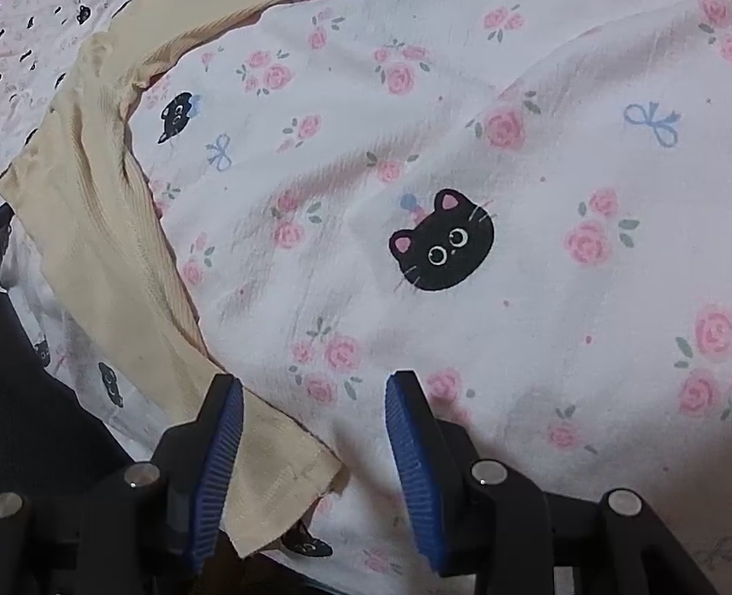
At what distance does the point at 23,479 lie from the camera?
0.252m

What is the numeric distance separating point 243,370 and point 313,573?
12.9 cm

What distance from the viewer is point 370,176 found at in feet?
0.518

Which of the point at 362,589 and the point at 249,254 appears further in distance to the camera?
the point at 362,589

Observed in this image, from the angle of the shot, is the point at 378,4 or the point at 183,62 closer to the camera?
the point at 378,4

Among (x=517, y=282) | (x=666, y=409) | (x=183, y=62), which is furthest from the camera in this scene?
(x=183, y=62)

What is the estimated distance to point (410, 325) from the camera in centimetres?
14.4

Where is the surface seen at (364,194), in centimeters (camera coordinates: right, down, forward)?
(0.0, -3.5, 15.8)

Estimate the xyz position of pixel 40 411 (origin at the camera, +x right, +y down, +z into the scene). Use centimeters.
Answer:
(-25.2, 9.6, 29.6)

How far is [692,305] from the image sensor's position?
99 millimetres

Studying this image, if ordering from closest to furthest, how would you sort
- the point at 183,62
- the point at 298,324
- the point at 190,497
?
the point at 190,497 → the point at 298,324 → the point at 183,62

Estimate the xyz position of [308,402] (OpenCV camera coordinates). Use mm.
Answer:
(-19, 37, 160)

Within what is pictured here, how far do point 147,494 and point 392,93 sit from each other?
154mm

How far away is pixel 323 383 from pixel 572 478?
0.279 feet

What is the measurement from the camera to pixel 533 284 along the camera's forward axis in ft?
0.413

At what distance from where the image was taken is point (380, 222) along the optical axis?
0.153 metres

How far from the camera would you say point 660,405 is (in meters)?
0.100

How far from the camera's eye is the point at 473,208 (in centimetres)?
13.9

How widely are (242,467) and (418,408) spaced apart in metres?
0.110

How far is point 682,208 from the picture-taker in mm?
105

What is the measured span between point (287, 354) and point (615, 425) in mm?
107

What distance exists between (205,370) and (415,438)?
107 millimetres

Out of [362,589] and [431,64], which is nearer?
[431,64]
